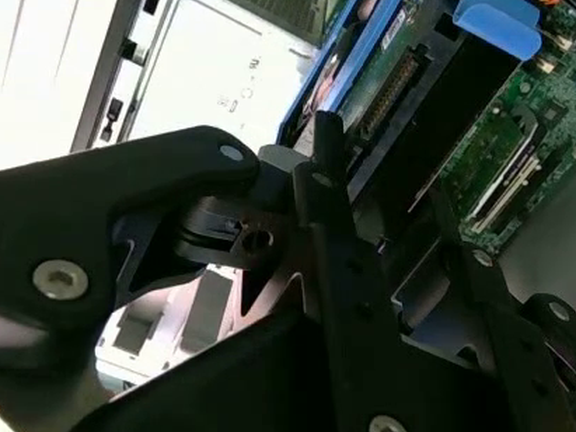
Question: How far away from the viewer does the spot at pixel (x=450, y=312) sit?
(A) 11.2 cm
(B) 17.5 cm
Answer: (A)

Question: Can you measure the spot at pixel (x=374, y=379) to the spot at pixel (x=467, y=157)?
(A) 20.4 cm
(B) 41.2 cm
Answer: (B)

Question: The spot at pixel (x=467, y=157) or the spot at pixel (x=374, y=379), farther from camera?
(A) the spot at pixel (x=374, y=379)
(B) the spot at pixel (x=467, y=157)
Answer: (B)

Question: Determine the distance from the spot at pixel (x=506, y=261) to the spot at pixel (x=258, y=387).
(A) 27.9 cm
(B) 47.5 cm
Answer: (B)

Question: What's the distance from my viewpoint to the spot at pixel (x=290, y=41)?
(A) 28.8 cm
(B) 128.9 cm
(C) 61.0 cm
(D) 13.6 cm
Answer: (A)

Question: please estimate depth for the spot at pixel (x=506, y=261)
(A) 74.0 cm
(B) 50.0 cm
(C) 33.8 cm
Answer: (B)

